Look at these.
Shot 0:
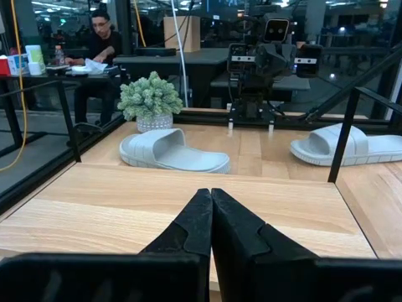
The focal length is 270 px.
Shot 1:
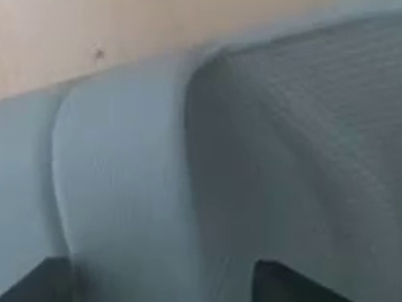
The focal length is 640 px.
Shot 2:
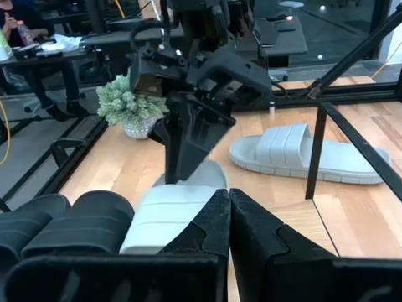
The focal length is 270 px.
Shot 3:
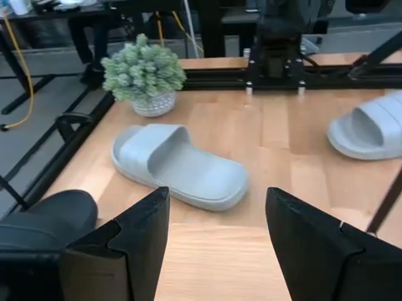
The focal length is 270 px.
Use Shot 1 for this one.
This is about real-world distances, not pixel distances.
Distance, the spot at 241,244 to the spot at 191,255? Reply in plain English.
roughly 10 millimeters
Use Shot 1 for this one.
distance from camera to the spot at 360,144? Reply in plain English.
About 106 millimeters from the camera.
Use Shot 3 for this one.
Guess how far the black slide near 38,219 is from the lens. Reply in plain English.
273 millimeters.
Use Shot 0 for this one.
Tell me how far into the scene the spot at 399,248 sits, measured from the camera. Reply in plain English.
Looks like 345 millimeters.
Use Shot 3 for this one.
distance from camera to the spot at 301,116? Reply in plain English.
The depth is 512 millimeters.
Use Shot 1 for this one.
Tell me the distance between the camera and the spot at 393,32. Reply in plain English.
I'd estimate 101 millimeters.
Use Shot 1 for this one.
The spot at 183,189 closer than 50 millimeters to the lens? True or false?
False
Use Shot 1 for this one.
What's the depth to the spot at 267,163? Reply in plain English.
106 millimeters from the camera.
